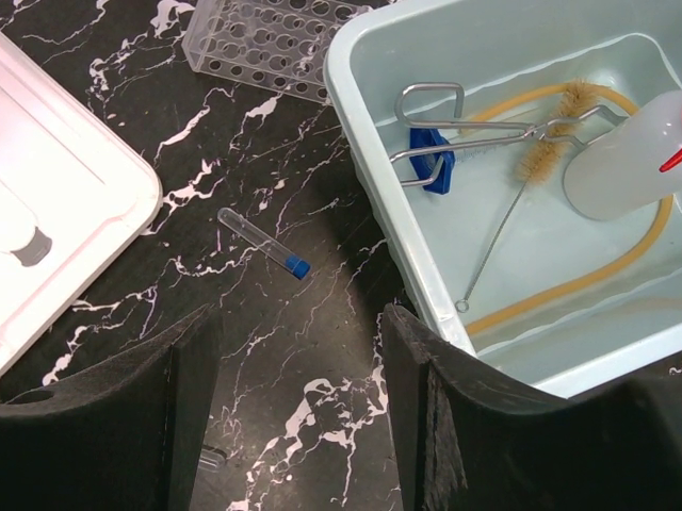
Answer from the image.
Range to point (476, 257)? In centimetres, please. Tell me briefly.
The estimated depth of point (476, 257) from the camera is 36.4cm.

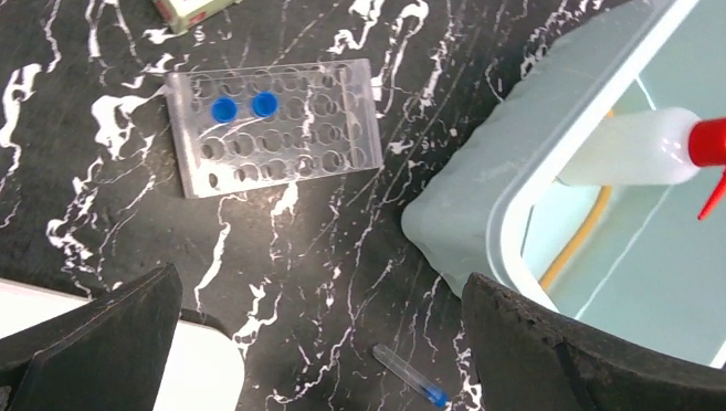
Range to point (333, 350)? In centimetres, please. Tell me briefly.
The estimated depth of point (333, 350) from the camera is 36.4cm.

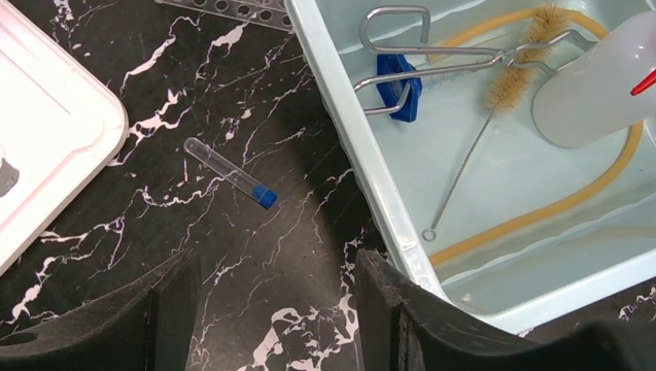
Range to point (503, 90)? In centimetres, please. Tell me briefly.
The estimated depth of point (503, 90) from the camera is 35.1cm.

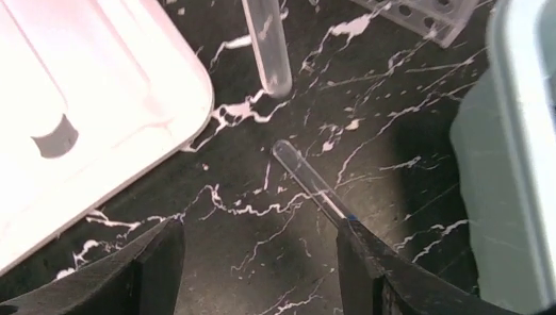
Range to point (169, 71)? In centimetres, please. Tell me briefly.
The estimated depth of point (169, 71) from the camera is 30.9cm.

